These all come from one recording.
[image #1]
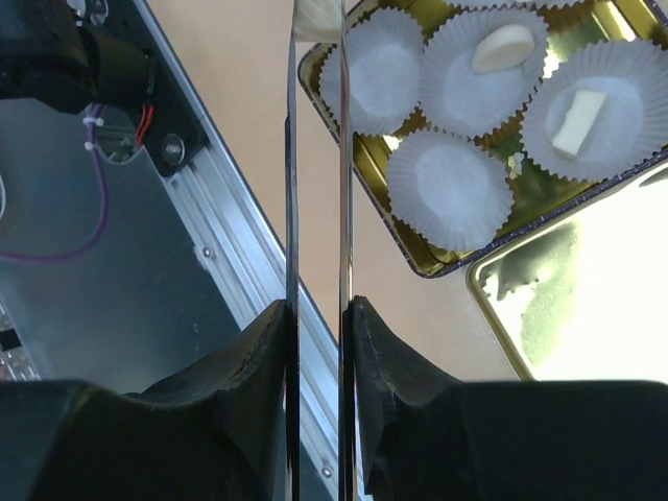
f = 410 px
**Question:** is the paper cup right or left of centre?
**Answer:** right

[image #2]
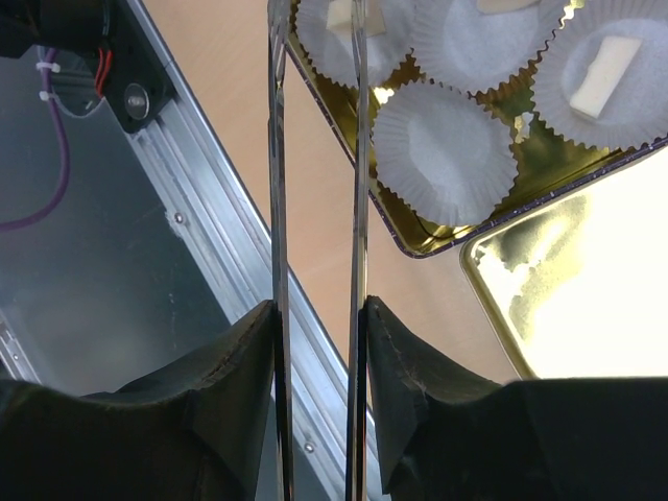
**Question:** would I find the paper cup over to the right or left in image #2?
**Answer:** right

